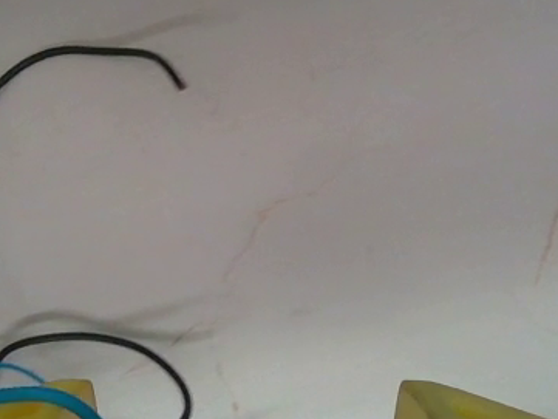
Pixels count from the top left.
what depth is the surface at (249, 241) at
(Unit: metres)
0.233 metres.
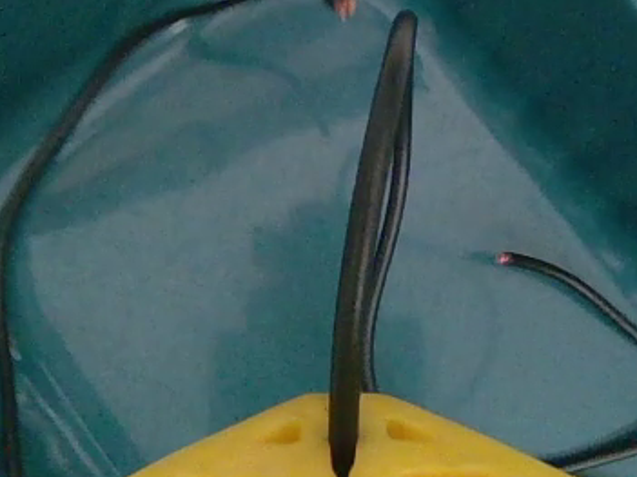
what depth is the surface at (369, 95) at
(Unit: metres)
0.174 metres.
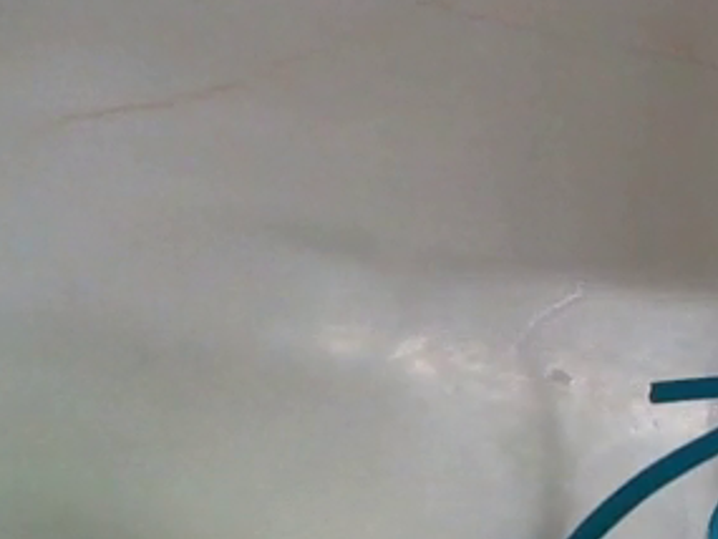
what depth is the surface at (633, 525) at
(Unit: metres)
0.128 metres.
